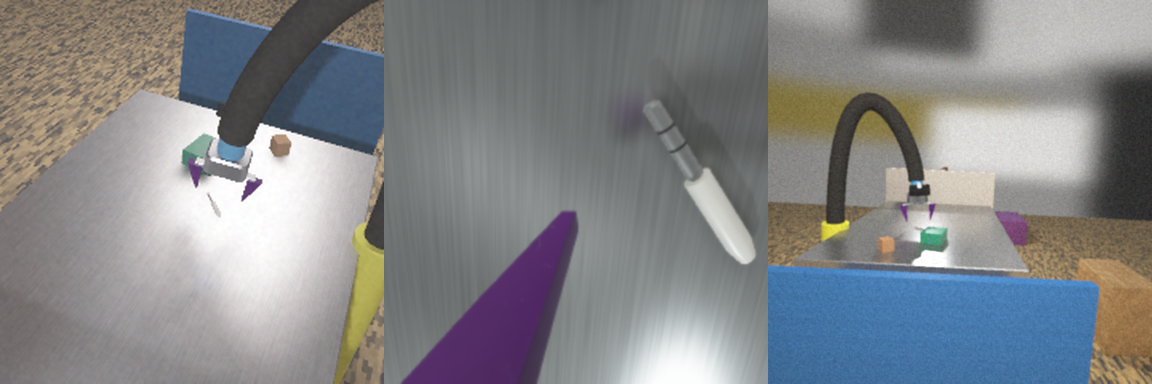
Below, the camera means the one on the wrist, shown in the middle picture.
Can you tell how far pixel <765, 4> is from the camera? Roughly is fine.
~12 centimeters.
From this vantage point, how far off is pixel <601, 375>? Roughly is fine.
~21 centimeters.
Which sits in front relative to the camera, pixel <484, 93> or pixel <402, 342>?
Pixel <484, 93>.
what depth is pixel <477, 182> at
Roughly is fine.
~18 centimeters.
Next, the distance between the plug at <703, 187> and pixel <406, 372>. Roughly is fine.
~18 centimeters.
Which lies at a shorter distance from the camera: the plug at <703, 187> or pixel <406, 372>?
The plug at <703, 187>.
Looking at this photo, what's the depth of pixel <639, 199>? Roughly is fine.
~16 centimeters.
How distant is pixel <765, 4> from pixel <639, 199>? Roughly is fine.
~8 centimeters.
